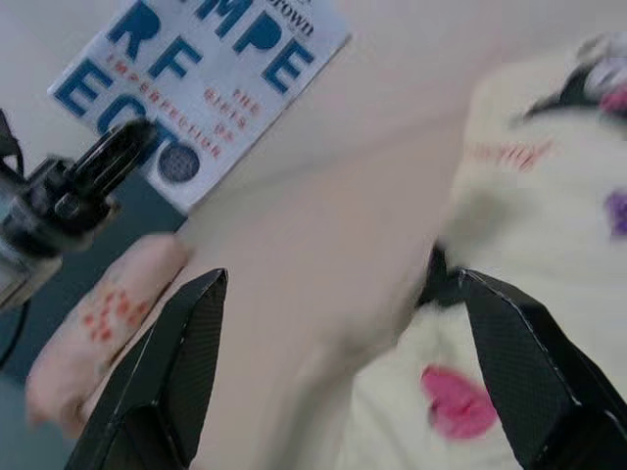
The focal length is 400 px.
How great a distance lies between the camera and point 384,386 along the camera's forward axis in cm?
39.9

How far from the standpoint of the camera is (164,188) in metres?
0.337

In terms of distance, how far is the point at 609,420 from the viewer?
63 mm

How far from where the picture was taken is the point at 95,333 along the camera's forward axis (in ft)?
3.765

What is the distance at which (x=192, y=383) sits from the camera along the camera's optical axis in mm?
78

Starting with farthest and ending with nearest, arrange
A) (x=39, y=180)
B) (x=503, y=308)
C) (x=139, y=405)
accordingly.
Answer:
(x=39, y=180) > (x=503, y=308) > (x=139, y=405)

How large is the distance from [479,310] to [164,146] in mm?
302

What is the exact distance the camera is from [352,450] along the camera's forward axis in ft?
1.238

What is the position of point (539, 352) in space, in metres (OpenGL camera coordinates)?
(0.043, -0.024, -0.074)

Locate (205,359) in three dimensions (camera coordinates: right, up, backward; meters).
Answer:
(-0.024, -0.029, -0.086)

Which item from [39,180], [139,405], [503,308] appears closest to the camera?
[139,405]

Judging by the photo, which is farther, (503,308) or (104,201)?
(104,201)

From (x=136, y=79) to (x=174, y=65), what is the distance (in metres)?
0.034

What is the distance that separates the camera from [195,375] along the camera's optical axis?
8.0 centimetres

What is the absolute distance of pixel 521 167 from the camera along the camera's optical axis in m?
0.638

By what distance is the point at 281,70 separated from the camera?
0.328 m

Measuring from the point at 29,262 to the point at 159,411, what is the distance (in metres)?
0.316

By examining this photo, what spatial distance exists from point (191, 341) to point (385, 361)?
0.385m

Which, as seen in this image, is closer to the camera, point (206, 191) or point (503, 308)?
point (503, 308)

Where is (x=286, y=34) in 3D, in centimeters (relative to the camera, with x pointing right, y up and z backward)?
(-2.4, 15.8, -32.3)

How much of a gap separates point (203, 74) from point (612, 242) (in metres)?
0.448

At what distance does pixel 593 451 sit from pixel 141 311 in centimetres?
128.4

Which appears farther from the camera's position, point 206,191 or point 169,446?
point 206,191
